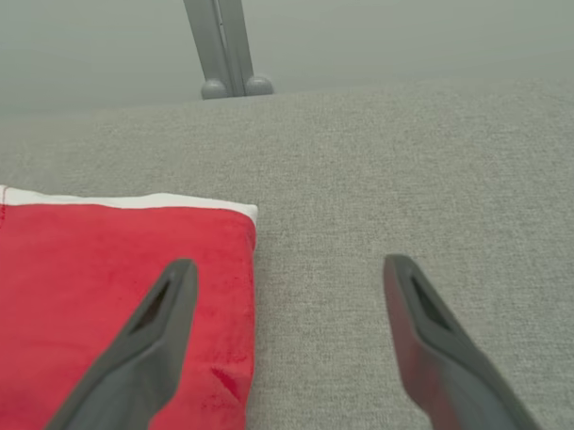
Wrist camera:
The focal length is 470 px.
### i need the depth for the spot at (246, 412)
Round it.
~0.20 m.

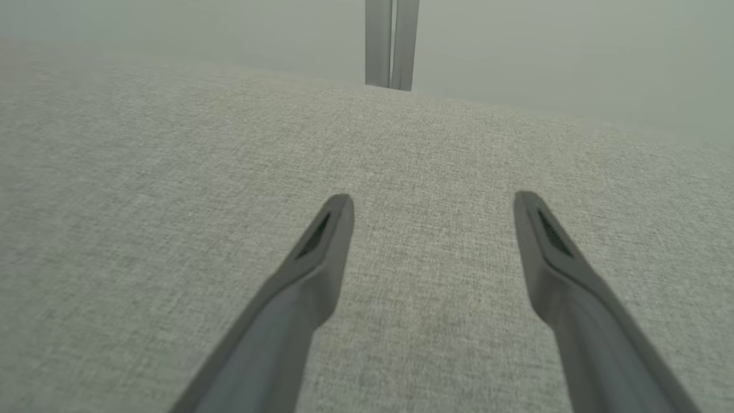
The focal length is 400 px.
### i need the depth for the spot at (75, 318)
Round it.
~0.13 m.

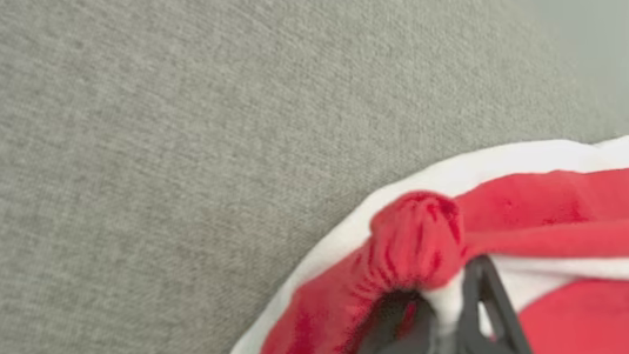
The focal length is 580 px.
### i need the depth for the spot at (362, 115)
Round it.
~0.18 m.

